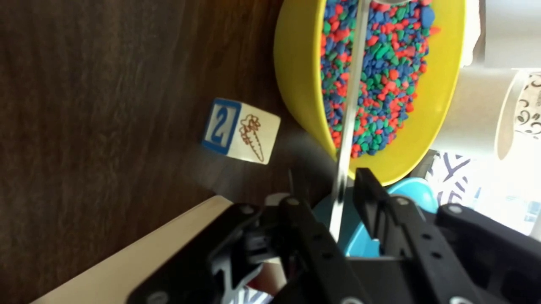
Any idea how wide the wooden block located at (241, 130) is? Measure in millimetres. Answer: Maybe 41 millimetres.
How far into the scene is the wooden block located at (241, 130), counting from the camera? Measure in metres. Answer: I'd say 0.167 metres.
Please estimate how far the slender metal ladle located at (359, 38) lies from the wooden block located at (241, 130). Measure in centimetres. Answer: Straight line: 8.6 centimetres.
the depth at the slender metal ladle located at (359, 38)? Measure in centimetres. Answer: The depth is 17.8 centimetres.
